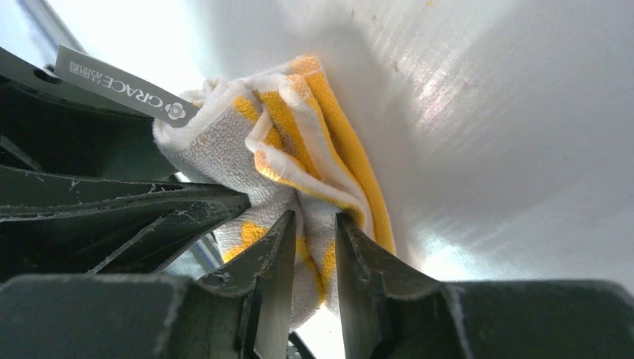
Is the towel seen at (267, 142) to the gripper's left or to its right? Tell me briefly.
It's left for the towel seen at (267, 142).
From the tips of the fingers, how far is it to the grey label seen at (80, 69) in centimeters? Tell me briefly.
Approximately 11.5 cm.
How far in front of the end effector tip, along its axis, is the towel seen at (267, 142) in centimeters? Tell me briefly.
Around 1.3 cm to go.
